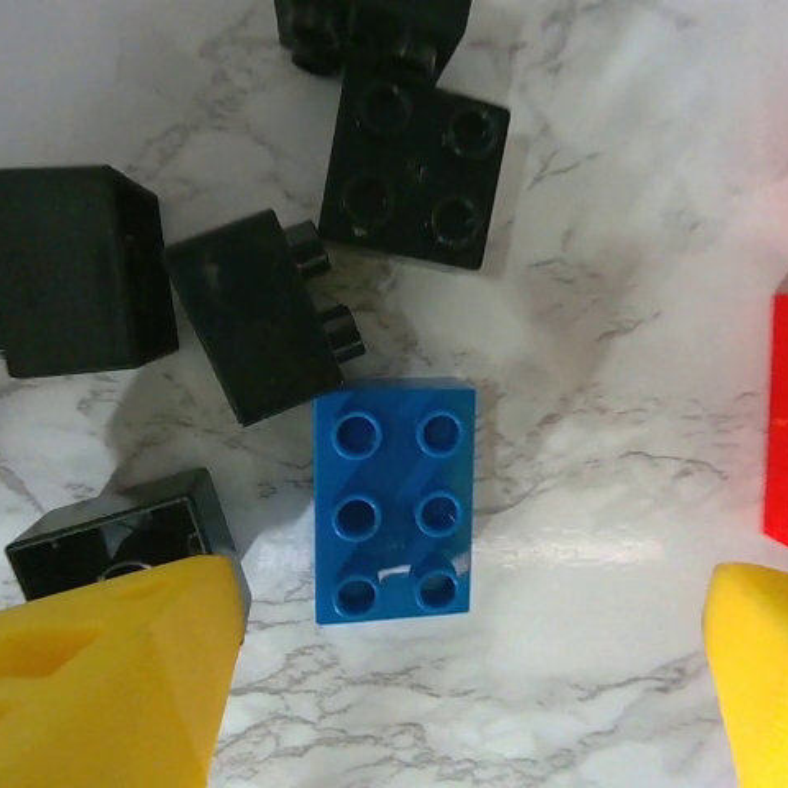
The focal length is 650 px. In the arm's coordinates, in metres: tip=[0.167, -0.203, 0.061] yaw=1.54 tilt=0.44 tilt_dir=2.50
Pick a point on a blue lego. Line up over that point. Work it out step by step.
Blue lego: pixel (394, 501)
Spot straight below the gripper: (431, 519)
Error right in the image ≈ -0.007 m
Error up in the image ≈ 0.004 m
Image right, in the arm's axes = (cos(yaw), sin(yaw)) = (cos(1.54), sin(1.54)) = (0.031, 1.000)
Image up, in the arm's axes = (-sin(yaw), cos(yaw)) = (-1.000, 0.031)
Move = error right * image right + error up * image up = -0.007 * (0.031, 1.000) + 0.004 * (-1.000, 0.031) = (-0.004, -0.007) m
Goal = tip + move = (0.167, -0.203) + (-0.004, -0.007) = (0.163, -0.210) m
Distance to move = sqrt((-0.004)^2 + (-0.007)^2) = 0.008 m
Lined up already (within 0.02 m)? 0.008 < 0.02, so yes
